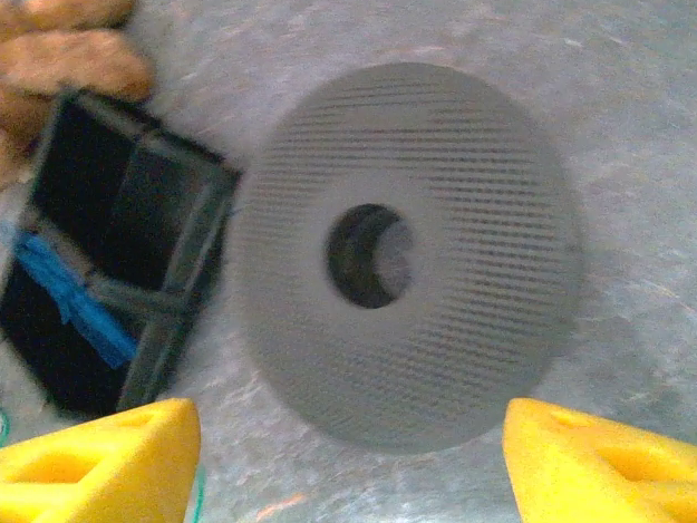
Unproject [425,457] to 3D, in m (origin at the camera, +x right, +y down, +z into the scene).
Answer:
(0.049, 0.125, 0.278)

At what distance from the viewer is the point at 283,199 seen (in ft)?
0.83

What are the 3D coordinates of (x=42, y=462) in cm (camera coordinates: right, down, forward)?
(-4.9, 3.2, 6.9)

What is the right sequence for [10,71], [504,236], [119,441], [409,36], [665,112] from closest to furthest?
[119,441], [504,236], [665,112], [409,36], [10,71]

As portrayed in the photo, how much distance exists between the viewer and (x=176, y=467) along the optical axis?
0.278 feet

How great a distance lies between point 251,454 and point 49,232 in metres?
0.24

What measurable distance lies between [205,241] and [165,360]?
0.11 metres

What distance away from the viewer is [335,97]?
23.8cm

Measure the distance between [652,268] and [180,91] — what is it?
39.5cm

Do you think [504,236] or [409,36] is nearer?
[504,236]

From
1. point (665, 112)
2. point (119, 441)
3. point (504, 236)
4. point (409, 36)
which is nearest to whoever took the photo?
point (119, 441)

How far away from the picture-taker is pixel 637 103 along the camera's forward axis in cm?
22.5

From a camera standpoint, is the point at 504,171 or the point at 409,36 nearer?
the point at 504,171

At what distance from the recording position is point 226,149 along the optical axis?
0.37m

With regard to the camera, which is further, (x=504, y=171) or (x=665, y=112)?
(x=665, y=112)

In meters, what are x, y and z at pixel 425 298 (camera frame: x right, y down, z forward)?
(0.037, 0.018, 0.211)

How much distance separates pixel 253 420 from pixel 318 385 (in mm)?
137

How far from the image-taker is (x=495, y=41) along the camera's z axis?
0.857 ft

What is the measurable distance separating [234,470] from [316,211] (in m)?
0.24

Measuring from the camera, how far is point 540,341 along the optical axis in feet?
0.61

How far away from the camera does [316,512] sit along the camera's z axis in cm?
31.8

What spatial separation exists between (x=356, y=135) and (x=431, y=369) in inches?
4.96

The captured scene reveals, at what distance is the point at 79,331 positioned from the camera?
43.1 cm
